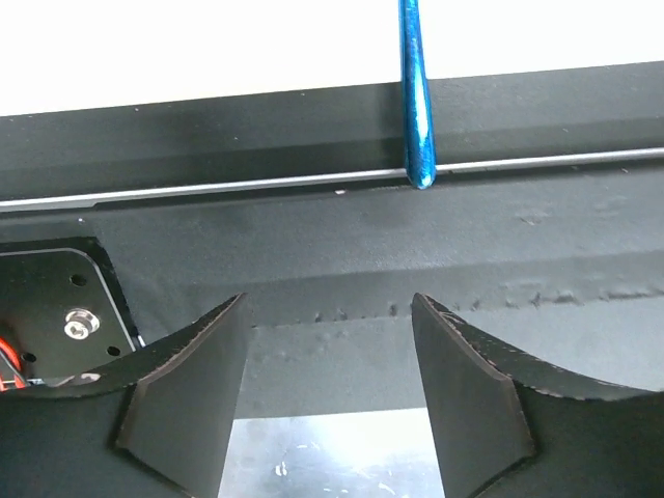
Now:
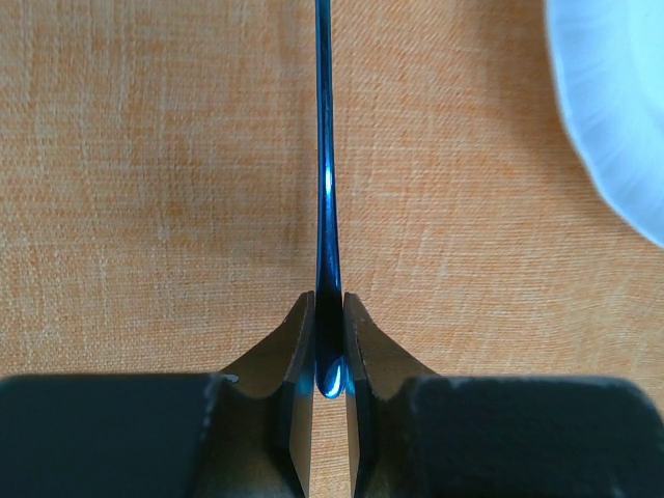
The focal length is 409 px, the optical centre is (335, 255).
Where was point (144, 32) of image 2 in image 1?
out of view
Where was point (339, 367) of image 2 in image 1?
moved
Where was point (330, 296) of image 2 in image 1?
moved
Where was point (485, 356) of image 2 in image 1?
out of view
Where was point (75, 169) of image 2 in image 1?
out of view
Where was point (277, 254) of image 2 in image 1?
out of view
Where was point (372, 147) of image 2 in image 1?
out of view
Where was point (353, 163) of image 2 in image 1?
out of view
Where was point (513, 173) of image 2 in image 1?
out of view
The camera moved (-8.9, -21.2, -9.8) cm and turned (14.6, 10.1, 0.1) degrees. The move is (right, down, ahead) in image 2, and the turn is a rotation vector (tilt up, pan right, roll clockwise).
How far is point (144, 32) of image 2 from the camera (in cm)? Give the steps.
Same point in image 1: out of view, so can't triangulate
Depth ≈ 12.9 cm
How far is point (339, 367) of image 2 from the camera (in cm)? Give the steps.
Same point in image 1: it moved, so can't triangulate
Depth ≈ 13.4 cm
